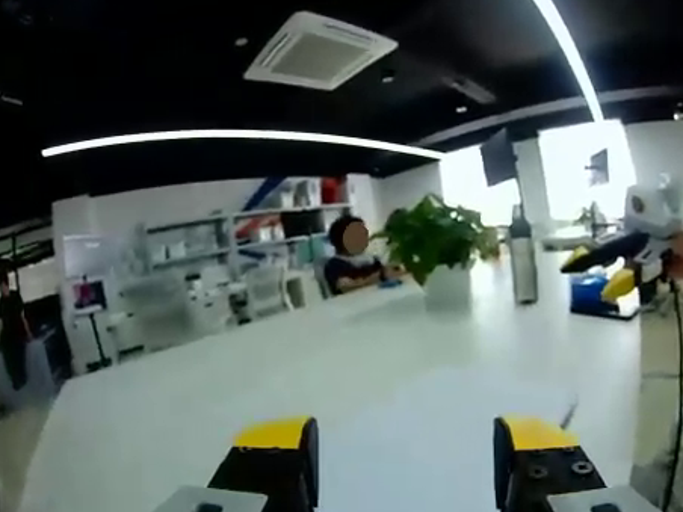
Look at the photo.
Measured from the camera, the spot at <296, 59> sits behind the spot at <390, 373> by 1.71 meters.
Along the camera's viewing axis, the spot at <318, 197> is 6.32 meters out.
Between the spot at <345, 426> and the spot at <550, 206>, the object deeper in the scene is the spot at <550, 206>.
The spot at <410, 188> lies at roughly 6.62 meters from the camera.
